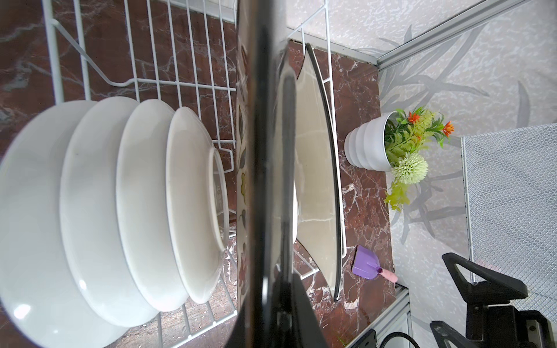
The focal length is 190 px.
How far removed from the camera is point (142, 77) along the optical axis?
0.924 ft

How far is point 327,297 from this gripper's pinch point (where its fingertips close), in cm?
45.8

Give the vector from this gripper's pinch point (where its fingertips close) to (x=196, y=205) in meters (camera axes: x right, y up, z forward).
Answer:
(-0.066, 0.027, 0.066)

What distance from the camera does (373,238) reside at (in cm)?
58.1

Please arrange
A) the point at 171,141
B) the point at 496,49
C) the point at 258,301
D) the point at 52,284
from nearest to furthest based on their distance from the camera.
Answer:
1. the point at 258,301
2. the point at 52,284
3. the point at 171,141
4. the point at 496,49

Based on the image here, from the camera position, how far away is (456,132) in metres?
0.532

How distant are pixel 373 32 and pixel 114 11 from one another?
558mm

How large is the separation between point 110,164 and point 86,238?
0.042 metres

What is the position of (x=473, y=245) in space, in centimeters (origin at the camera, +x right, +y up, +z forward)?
(44.1, -15.2, 43.8)

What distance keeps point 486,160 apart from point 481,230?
15.7cm

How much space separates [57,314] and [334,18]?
0.587 metres

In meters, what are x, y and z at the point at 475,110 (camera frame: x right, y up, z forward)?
(0.505, 0.149, 0.497)

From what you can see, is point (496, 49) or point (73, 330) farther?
point (496, 49)

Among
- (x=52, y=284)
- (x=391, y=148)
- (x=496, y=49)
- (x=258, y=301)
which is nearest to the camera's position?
(x=258, y=301)

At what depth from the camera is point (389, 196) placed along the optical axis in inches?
17.76

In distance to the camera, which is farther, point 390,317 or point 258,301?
point 390,317

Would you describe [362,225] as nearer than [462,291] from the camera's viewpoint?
No

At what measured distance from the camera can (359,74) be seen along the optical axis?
561mm

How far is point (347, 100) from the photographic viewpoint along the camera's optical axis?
0.529 metres

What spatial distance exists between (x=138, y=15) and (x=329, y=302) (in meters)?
0.632

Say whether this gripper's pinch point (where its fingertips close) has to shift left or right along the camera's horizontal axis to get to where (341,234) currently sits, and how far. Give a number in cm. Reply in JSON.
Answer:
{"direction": "right", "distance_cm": 5.6}

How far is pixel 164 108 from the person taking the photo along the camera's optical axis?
0.593 feet

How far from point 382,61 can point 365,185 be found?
1.297ft

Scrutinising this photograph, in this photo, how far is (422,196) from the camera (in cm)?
61.5

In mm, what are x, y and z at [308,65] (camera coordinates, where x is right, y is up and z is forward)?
(27, 89, 174)

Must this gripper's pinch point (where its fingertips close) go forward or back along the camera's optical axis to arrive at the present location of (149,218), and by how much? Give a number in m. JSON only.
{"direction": "forward", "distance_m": 0.037}

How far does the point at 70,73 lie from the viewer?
24.2 cm
